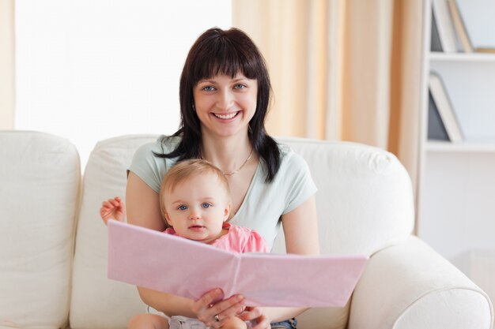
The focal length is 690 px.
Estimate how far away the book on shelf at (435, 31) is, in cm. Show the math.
Endpoints: (431, 9), (441, 51)
Actual size ≈ 18.7 cm
Size in the image = √((441 − 431)² + (51 − 9)²) = 43 px
Distance from the camera = focal length × actual size ÷ size in the image = 690 × 18.7 ÷ 43 = 300.1 cm
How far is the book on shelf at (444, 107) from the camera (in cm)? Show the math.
Endpoints: (430, 72), (457, 142)
Actual size ≈ 31.9 cm
Size in the image = √((457 − 430)² + (142 − 72)²) = 75 px
Distance from the camera = focal length × actual size ÷ size in the image = 690 × 31.9 ÷ 75 = 293.5 cm
